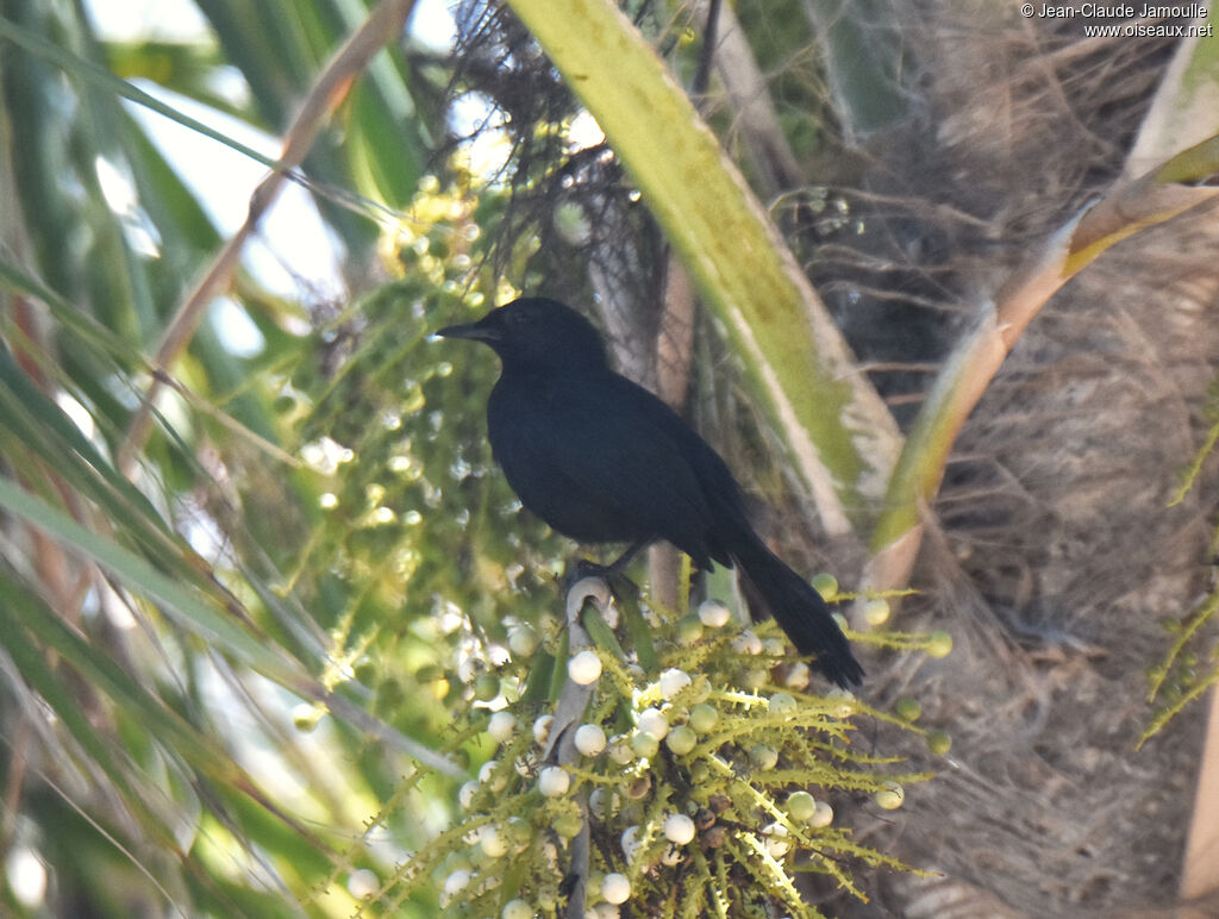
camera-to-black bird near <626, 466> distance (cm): 72
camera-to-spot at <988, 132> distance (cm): 63
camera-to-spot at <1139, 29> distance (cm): 63
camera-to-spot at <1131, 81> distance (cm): 63
